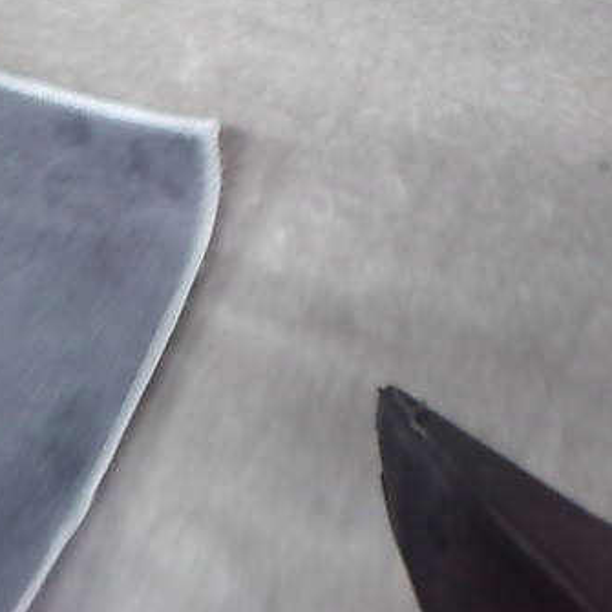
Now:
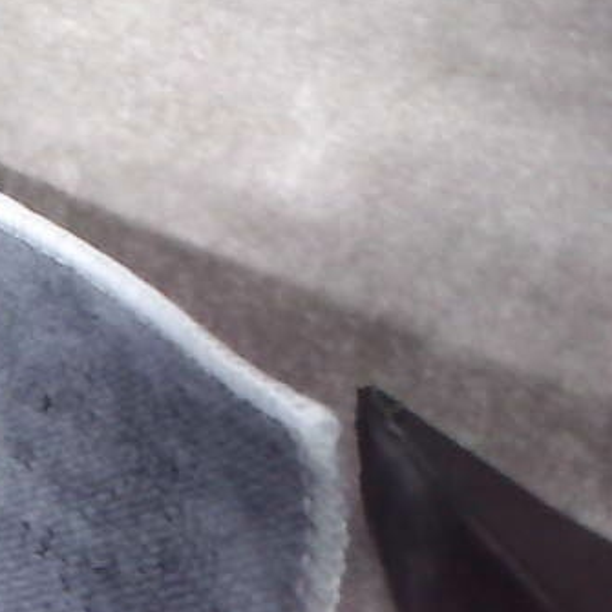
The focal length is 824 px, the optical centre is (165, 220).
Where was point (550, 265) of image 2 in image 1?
[294, 101]
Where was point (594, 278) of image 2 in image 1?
[310, 104]
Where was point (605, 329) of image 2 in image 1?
[314, 121]
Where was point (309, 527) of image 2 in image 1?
[197, 206]
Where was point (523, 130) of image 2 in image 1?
[283, 52]
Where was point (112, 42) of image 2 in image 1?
[91, 18]
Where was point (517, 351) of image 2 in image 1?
[281, 132]
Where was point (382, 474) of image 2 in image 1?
on the gripper
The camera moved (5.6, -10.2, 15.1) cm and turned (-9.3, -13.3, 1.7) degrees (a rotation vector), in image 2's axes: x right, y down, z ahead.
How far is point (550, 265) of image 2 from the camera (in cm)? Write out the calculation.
Same point in image 1: (294, 101)
Lens distortion: small
Corrected for the turn = (294, 101) rotated by (9.3, 13.3, -1.7) degrees = (505, -61)
Disparity in y = -61 - 265 = -326 px
Pixels from centre = -61 - 220 = -281 px
Depth = (focal length * move down - pixels from centre * move ahead) / disparity = (824 * (-10.2) - (-281) * 15.1) / (-326) = (-8404.8 - (-4243.1)) / (-326) = -4161.7 / (-326) = 12.8 cm
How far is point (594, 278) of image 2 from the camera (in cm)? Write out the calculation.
Same point in image 1: (310, 104)
Lens distortion: small
Corrected for the turn = (310, 104) rotated by (9.3, 13.3, -1.7) degrees = (524, -59)
Disparity in y = -59 - 278 = -337 px
Pixels from centre = -59 - 220 = -279 px
Depth = (focal length * move down - pixels from centre * move ahead) / disparity = (824 * (-10.2) - (-279) * 15.1) / (-337) = (-8404.8 - (-4212.9)) / (-337) = -4191.9 / (-337) = 12.4 cm
